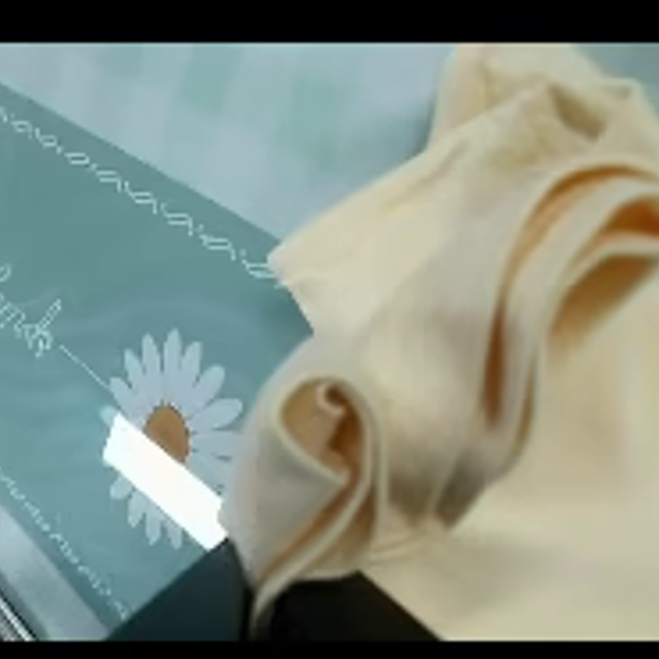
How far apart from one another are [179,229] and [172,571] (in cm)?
20.6

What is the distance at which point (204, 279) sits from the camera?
1.529 ft

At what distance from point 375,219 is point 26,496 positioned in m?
0.36

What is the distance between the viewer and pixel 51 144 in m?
0.56

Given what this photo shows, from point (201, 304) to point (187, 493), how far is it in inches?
4.41

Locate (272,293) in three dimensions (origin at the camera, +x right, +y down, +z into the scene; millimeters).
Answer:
(-30, -19, 431)

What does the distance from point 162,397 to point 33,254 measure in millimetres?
169

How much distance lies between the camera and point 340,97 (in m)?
0.41

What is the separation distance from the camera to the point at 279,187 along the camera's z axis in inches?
17.03

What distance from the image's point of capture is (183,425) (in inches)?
18.69

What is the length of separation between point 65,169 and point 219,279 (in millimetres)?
169

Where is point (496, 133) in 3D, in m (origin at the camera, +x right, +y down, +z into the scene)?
(0.067, -0.079, 0.344)

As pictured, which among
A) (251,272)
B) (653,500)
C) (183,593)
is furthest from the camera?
(251,272)

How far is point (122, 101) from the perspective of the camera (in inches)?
20.30

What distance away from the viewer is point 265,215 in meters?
0.44

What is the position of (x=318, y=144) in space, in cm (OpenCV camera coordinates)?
(-0.6, -9.2, 41.7)

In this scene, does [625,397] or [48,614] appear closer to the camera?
[625,397]

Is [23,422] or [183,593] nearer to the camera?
[183,593]

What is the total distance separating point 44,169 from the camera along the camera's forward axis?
56.7 cm

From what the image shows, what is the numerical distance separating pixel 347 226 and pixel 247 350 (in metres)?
0.10

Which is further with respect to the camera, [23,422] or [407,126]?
[23,422]

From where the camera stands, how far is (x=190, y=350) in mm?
473

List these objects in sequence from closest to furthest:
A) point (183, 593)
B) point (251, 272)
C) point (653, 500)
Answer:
point (183, 593), point (653, 500), point (251, 272)
